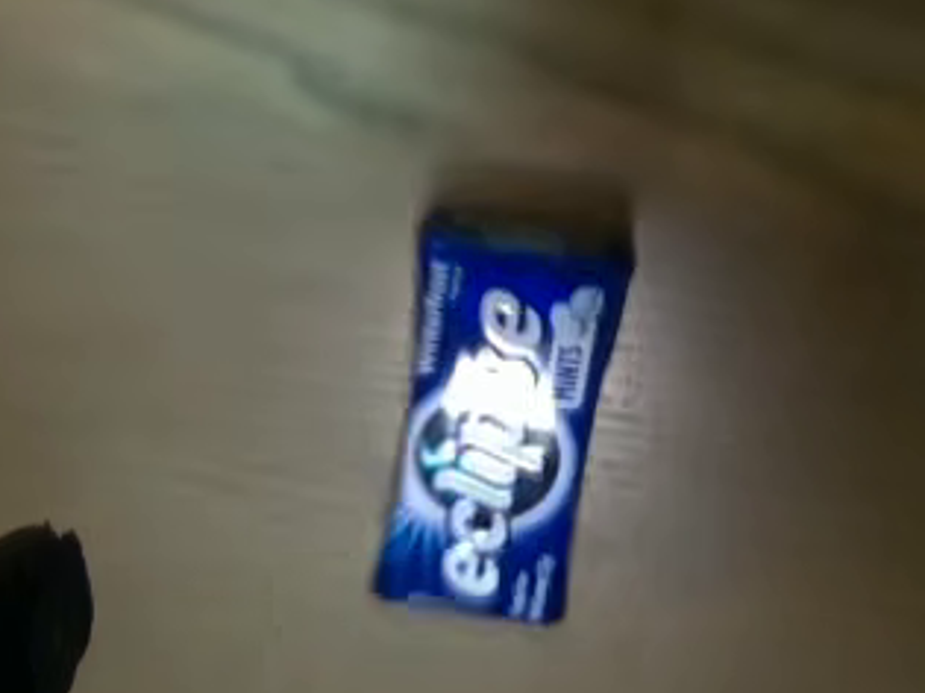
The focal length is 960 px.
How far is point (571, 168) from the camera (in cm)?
18.4
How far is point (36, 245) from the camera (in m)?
0.189
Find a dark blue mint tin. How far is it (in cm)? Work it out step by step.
Location: (521, 280)
Opposite edges: (409, 406), (592, 431)
Span in pixels = √((592 - 409)² + (431 - 406)²) = 185 px
True span ≈ 3.3 cm
Depth = focal length × true span / span in pixels = 960 × 3.3 / 185 = 17.1 cm
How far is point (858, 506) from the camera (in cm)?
20.1
